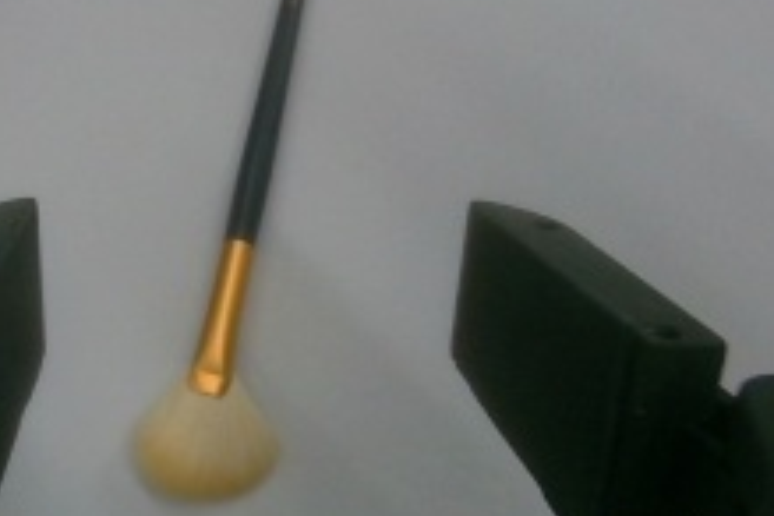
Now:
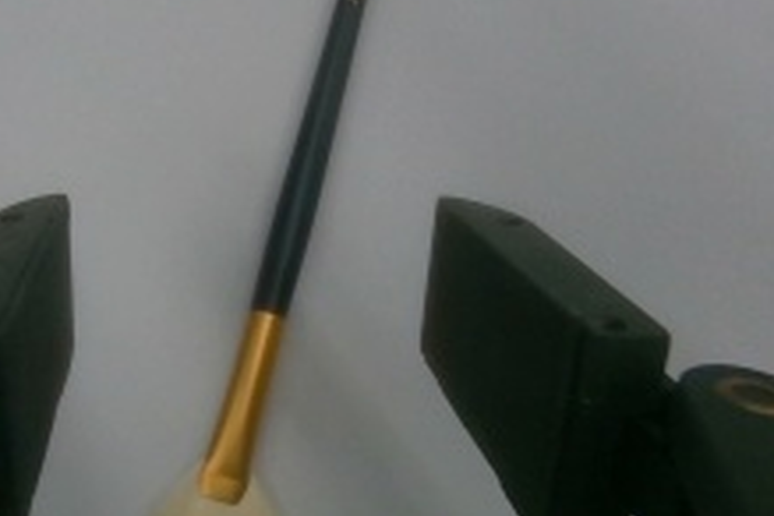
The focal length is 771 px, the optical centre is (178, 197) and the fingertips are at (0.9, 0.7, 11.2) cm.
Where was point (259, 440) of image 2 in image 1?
[240, 346]
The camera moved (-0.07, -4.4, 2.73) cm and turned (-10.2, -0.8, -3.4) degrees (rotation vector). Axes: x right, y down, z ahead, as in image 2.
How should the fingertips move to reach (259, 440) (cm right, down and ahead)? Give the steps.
Match in image 1: (240, 346)
Lens distortion: small
With the camera's turn undone = (240, 346) rotated by (10.2, 0.8, 3.4) degrees = (245, 211)
Shift in y = 211 - 440 = -229 px
Pixels from centre = 211 - 197 = 14 px
Depth = (focal length · move down - pixels from centre · move ahead) / shift = (771 · (-4.4) - 14 · 2.73) / (-229) = (-3392.4 - 38.22) / (-229) = -3430.62 / (-229) = 15.0 cm
Right of the camera = (x - centre x) · depth / focal length = (259 - 178) · 15.0 / 771 = 1.6 cm
Down from the camera = (y - centre y) · depth / focal length = (440 - 197) · 15.0 / 771 = 4.7 cm
Offset = (right, down, depth) - fingertips = (1.6, 4.7, 15.0) - (0.9, 0.7, 11.2) = (0.7, 4.0, 3.8) cm
Between the fingers? no
